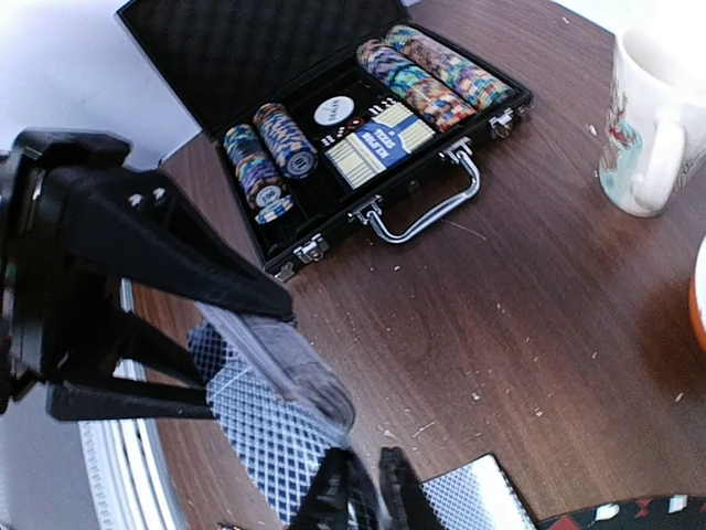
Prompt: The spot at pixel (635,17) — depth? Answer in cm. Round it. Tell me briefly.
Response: Looking through the camera, the spot at pixel (635,17) is about 31 centimeters away.

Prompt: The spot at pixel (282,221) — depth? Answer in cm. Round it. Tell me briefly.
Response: Looking through the camera, the spot at pixel (282,221) is about 34 centimeters away.

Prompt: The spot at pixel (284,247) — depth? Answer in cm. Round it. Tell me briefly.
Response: Looking through the camera, the spot at pixel (284,247) is about 31 centimeters away.

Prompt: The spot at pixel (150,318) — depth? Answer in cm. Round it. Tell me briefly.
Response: Looking through the camera, the spot at pixel (150,318) is about 38 centimeters away.

